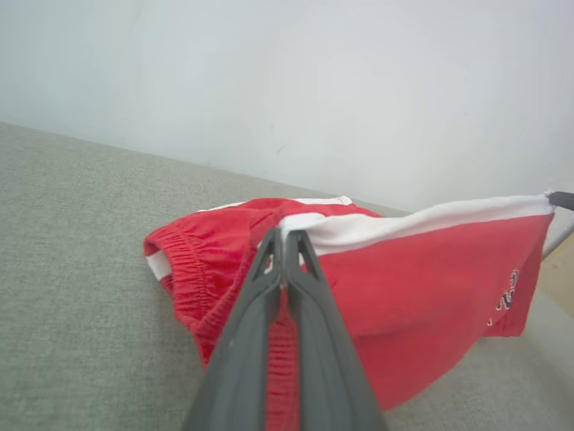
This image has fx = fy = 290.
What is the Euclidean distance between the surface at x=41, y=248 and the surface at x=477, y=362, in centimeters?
About 38.0 cm, straight-line.
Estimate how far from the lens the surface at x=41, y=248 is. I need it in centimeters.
About 17.9 cm from the camera.
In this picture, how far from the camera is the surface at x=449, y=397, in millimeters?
Roughly 225 mm from the viewpoint.
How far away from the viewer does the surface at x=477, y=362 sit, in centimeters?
Roughly 27.8 cm from the viewpoint.
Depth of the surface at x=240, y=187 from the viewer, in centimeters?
I'd say 37.4 cm.
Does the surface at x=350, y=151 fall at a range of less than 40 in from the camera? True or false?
True.
